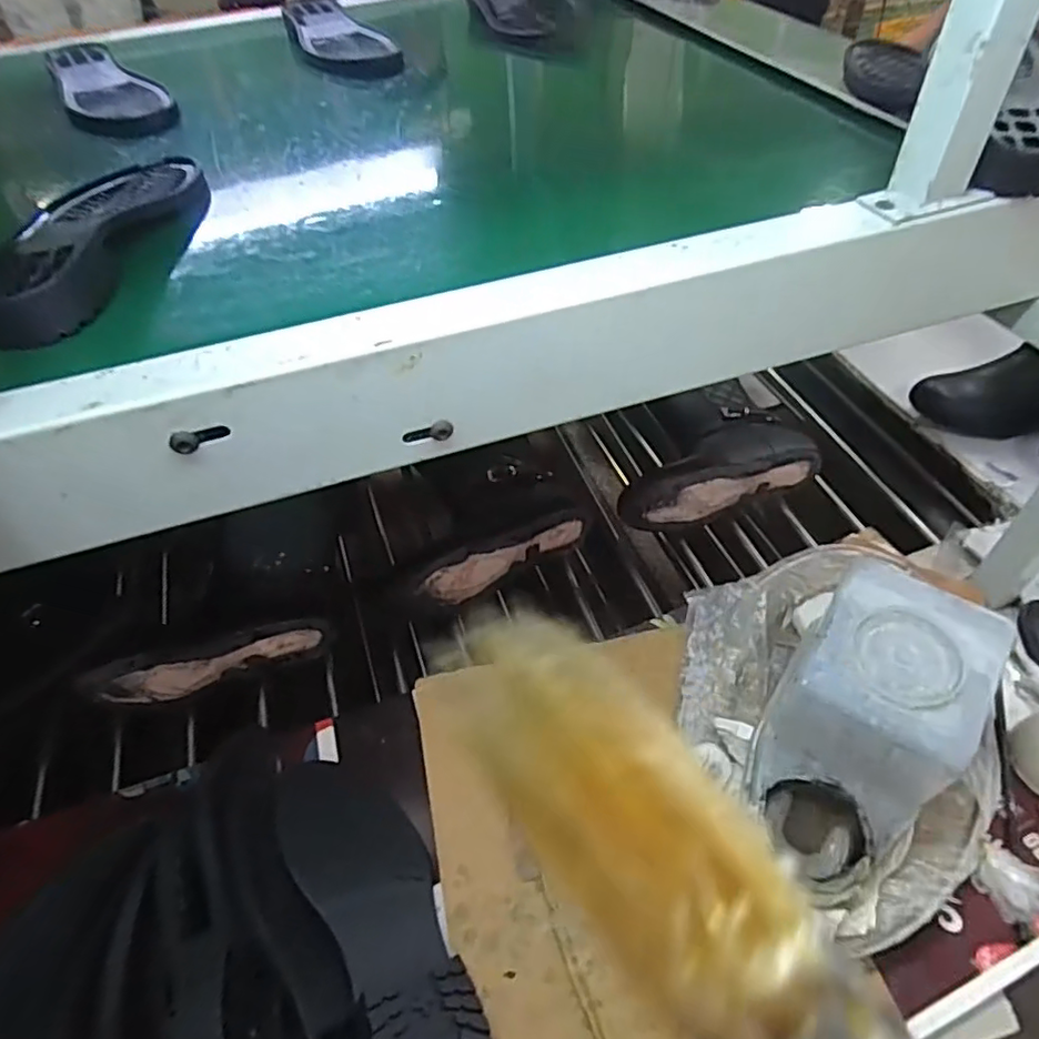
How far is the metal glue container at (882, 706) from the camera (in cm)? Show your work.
Endpoints: (985, 609), (873, 851)
True size ≈ 17.6 cm
Size in the image = √((985 − 873)² + (851 − 609)²) = 267 px
Focal length ≈ 670 px
Depth = focal length × true size / size in the image = 670 × 17.6 / 267 = 44.2 cm
